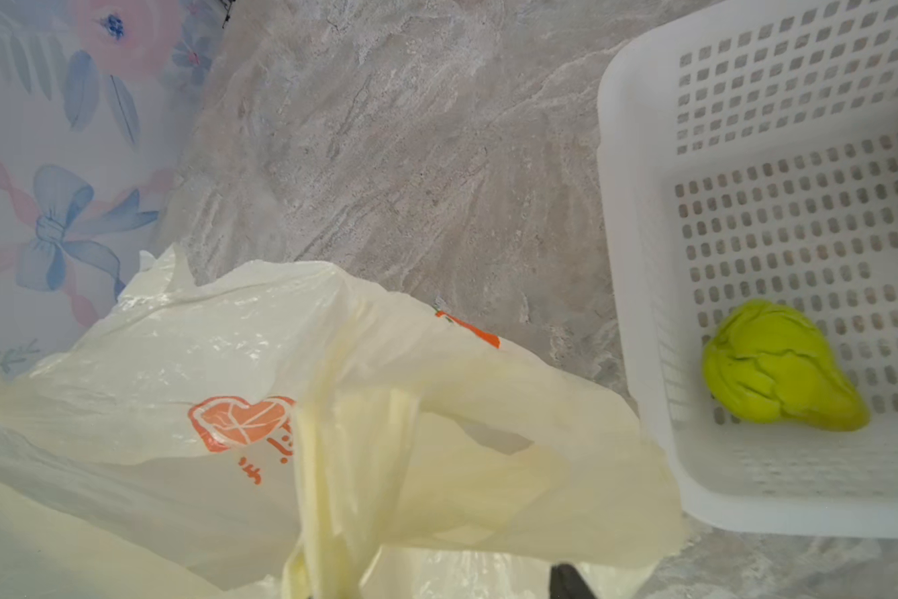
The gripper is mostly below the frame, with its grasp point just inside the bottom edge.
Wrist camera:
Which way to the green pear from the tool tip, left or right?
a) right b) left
a) right
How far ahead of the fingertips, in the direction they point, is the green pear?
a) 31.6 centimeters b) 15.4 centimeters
b) 15.4 centimeters
